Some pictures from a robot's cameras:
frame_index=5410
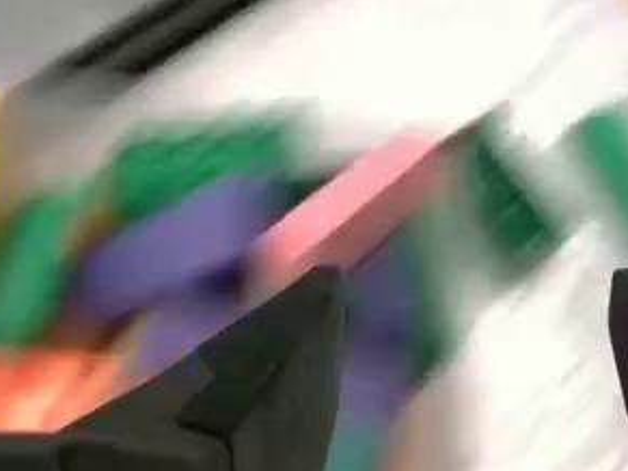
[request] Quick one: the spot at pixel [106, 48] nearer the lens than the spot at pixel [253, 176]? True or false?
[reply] False.
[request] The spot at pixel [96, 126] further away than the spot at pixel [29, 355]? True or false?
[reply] True.
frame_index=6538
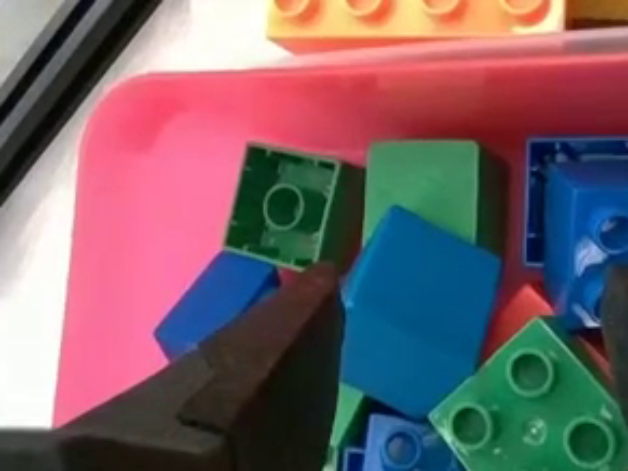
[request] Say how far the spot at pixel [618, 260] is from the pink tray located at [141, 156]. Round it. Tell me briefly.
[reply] That's roughly 12 cm.
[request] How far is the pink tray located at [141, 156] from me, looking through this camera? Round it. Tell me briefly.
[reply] About 19 cm.
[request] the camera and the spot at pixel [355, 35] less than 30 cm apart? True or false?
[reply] True.
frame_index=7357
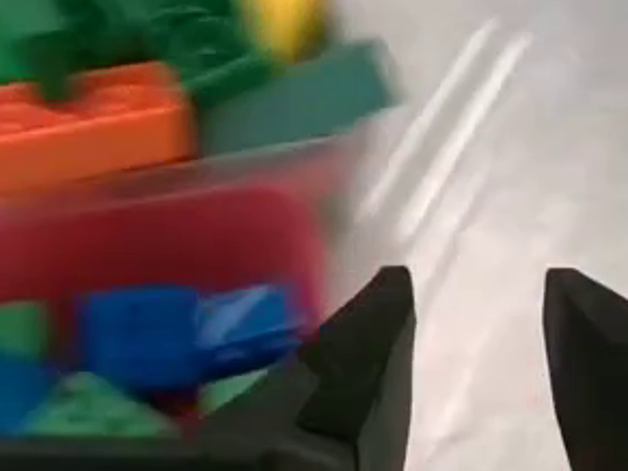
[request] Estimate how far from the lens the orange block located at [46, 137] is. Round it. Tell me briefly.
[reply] Roughly 22 cm from the viewpoint.
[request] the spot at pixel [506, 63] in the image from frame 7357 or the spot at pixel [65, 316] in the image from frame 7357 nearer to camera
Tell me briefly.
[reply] The spot at pixel [65, 316] in the image from frame 7357 is closer to the camera.
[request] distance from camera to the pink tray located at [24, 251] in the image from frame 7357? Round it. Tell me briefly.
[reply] 24 cm, roughly.
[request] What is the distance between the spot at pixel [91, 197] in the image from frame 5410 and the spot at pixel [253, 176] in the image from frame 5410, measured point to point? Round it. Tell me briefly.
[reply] Somewhere around 6 cm.
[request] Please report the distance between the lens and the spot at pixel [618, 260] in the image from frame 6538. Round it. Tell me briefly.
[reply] Roughly 13 cm from the viewpoint.
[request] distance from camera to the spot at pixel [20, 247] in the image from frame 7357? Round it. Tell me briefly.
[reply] 24 cm.
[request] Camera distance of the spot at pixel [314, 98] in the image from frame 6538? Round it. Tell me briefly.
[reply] About 16 cm from the camera.
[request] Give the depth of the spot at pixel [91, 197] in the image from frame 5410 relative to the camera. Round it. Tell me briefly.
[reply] Maybe 23 cm.
